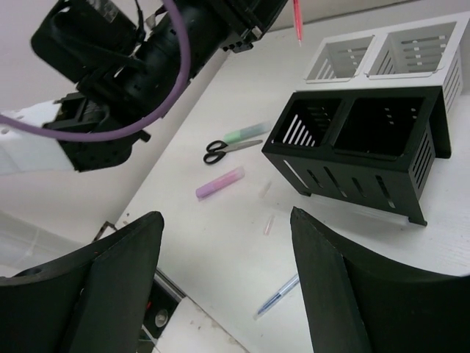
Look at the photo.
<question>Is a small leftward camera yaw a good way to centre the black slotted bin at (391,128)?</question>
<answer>no</answer>
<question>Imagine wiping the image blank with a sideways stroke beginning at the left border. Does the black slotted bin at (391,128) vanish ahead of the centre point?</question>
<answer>no</answer>
